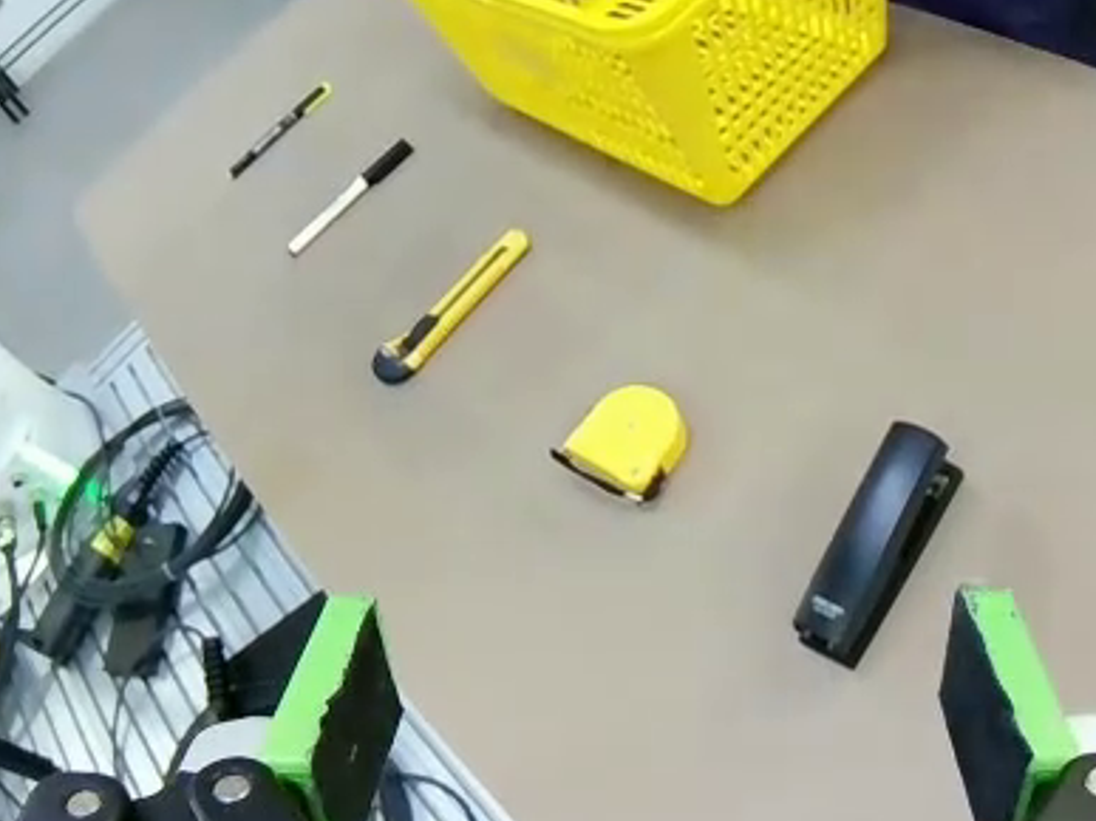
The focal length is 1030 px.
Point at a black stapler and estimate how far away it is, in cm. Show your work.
Position in the image: (907, 488)
Edge pixels: (819, 652), (934, 438)
Size in pixels = √((934 − 819)² + (652 − 438)²) = 243 px
True size ≈ 11.8 cm
Depth = focal length × true size / size in pixels = 1030 × 11.8 / 243 = 50.0 cm
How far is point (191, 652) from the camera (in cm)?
78.9
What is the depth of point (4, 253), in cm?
301.4
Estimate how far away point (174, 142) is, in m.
1.028
